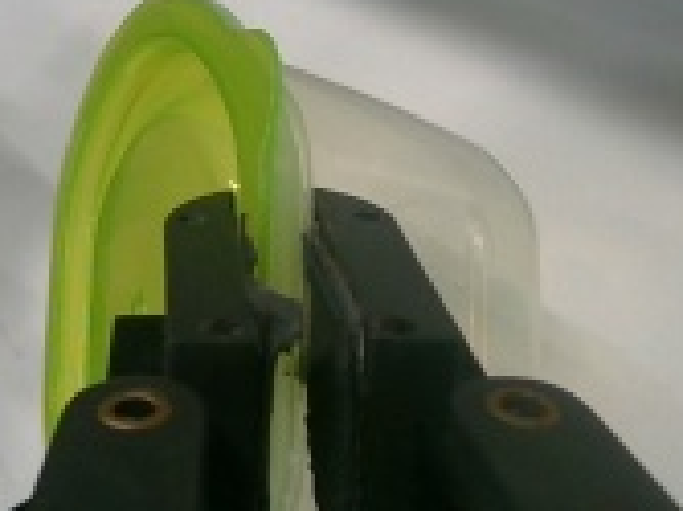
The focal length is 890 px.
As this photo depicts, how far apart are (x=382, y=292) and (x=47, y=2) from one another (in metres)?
0.309

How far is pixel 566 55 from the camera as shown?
0.722 feet

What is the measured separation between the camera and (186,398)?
74 millimetres

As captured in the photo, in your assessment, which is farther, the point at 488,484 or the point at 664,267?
the point at 664,267

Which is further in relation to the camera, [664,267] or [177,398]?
[664,267]

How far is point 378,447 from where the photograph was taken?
81 millimetres

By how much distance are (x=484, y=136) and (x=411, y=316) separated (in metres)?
0.146

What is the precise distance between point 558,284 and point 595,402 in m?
0.027

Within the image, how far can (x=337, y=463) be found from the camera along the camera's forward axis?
0.085 meters

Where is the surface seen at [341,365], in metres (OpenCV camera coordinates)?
(0.000, 0.010, 0.085)

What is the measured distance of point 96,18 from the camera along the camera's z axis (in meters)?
0.326

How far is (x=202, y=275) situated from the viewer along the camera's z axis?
0.091 meters

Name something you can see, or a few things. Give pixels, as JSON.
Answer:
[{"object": "clear container", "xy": [423, 218]}]

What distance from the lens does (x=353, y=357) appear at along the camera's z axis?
82mm

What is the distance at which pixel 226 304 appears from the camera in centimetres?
8.6

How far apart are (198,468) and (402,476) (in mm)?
23

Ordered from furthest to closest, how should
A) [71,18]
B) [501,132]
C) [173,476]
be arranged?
[71,18]
[501,132]
[173,476]

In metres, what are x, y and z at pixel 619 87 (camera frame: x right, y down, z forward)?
(0.061, -0.038, 0.210)
